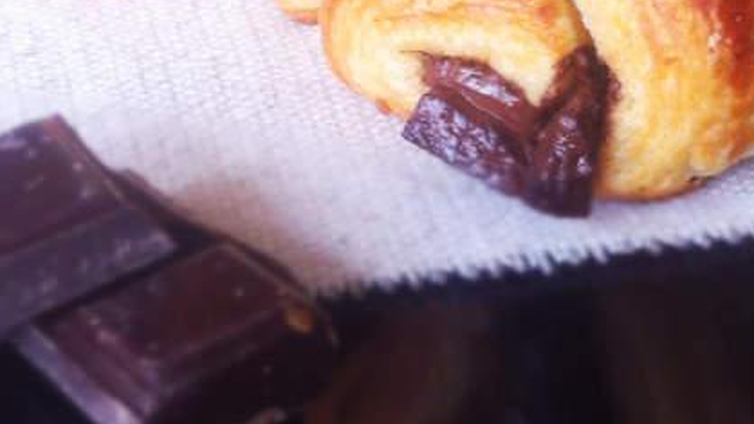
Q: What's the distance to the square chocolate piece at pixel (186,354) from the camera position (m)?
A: approx. 0.322 m
